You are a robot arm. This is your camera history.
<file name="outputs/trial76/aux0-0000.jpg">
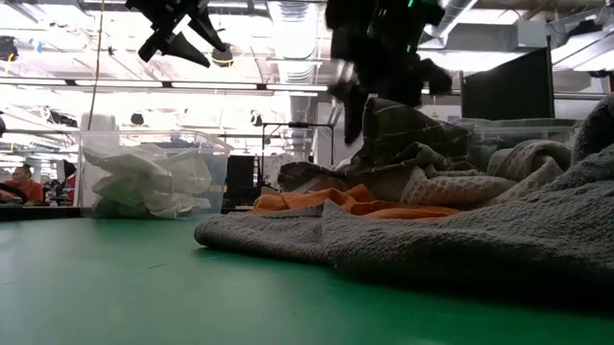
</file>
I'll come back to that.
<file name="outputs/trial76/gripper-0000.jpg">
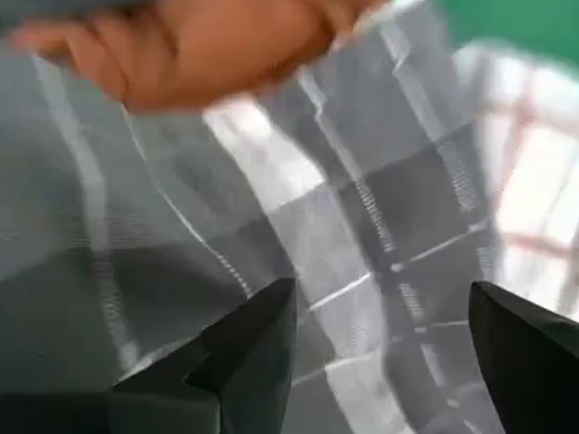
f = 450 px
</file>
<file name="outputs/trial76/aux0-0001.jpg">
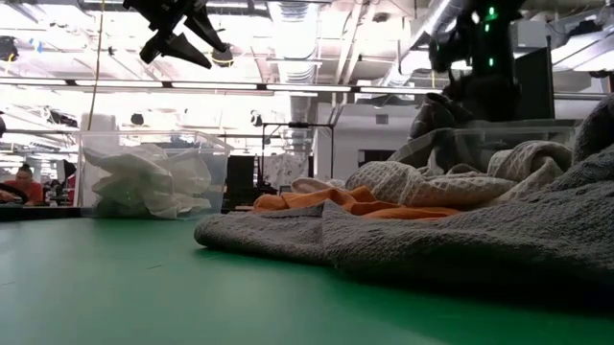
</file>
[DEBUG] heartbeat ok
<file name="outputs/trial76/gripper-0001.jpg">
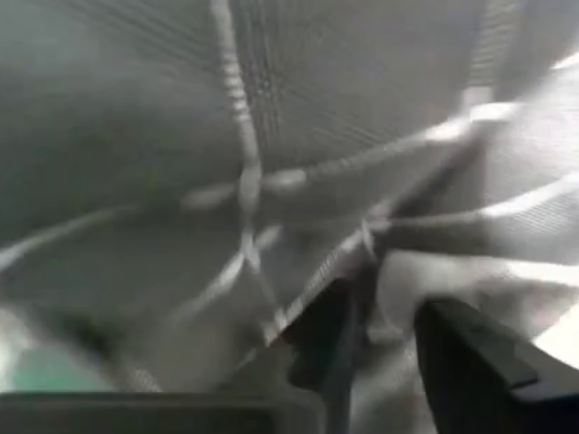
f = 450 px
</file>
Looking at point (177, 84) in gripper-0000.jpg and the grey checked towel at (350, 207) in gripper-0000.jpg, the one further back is point (177, 84) in gripper-0000.jpg.
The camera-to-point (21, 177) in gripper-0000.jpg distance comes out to 15.3cm.
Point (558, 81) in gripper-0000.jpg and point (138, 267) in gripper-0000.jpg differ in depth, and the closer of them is point (138, 267) in gripper-0000.jpg.
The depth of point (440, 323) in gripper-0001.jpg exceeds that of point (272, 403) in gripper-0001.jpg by 4.8cm.
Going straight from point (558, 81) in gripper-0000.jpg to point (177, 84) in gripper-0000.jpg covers 18.0cm.
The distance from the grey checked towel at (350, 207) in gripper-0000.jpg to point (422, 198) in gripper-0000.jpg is 2.6cm.
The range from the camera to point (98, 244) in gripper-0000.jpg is 14.5cm.
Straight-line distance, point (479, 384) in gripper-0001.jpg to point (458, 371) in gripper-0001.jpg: 0.9cm.
